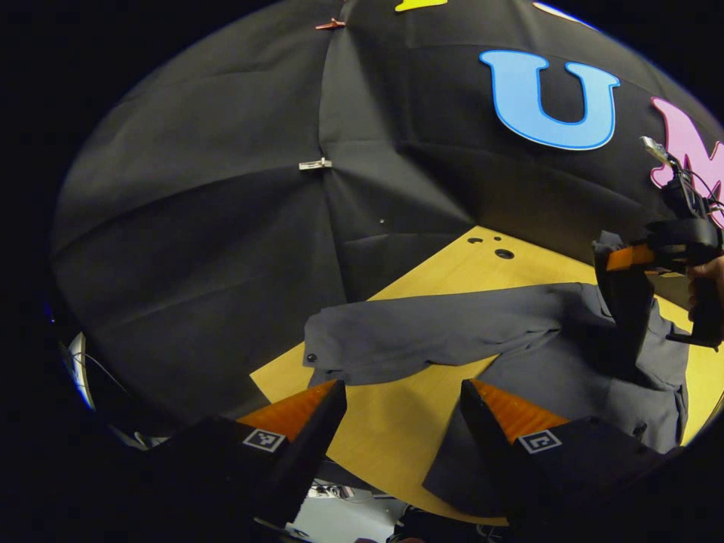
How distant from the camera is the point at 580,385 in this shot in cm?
20.1

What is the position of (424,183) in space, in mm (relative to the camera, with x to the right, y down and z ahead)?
(182, -311, 684)

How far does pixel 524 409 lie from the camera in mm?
85

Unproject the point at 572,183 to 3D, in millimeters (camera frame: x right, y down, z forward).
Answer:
(474, -245, 366)

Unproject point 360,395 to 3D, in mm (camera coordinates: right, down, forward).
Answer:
(-8, 179, 273)

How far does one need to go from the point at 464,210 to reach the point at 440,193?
0.098 metres

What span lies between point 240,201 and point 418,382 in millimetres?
606

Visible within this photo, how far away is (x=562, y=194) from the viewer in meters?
0.406

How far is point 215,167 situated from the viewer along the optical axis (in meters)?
0.480

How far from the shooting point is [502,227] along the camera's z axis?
62.9 centimetres

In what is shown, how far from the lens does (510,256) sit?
541mm

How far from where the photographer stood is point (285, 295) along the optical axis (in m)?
0.700

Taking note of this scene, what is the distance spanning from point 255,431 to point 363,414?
21.6 cm

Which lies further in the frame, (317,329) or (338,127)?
(338,127)

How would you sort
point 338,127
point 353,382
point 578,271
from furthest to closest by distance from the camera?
point 338,127 > point 578,271 > point 353,382

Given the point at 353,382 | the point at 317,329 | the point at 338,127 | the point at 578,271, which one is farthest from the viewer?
the point at 338,127

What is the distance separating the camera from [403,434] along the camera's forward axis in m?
0.217

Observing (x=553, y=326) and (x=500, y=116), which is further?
(x=500, y=116)

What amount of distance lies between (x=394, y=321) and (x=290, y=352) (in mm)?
169

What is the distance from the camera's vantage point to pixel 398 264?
0.816 meters

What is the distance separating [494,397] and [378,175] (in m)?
0.710

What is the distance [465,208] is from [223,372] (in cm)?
96.8

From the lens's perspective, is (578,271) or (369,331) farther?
(578,271)
